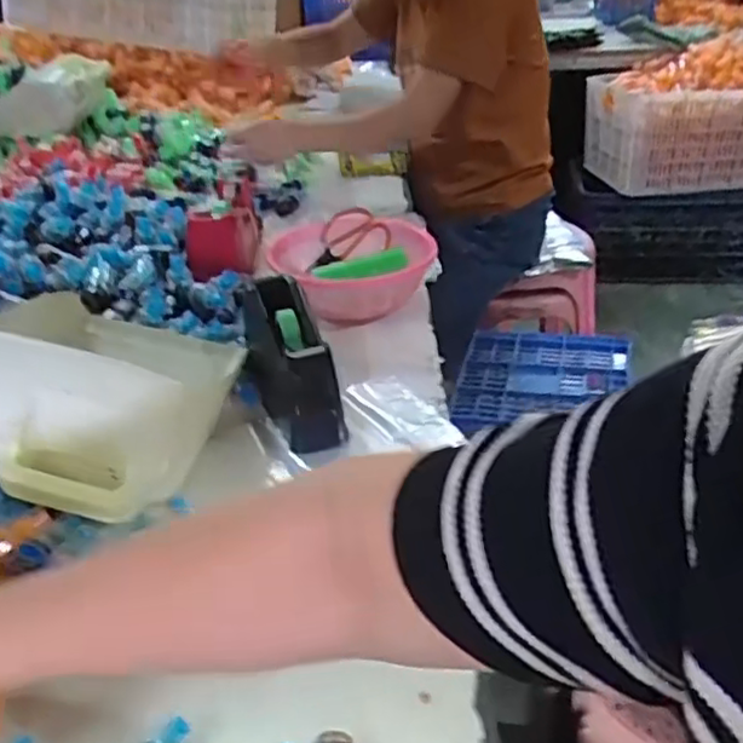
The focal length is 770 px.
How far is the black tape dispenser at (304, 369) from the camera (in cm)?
79.0
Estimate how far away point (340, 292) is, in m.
0.953
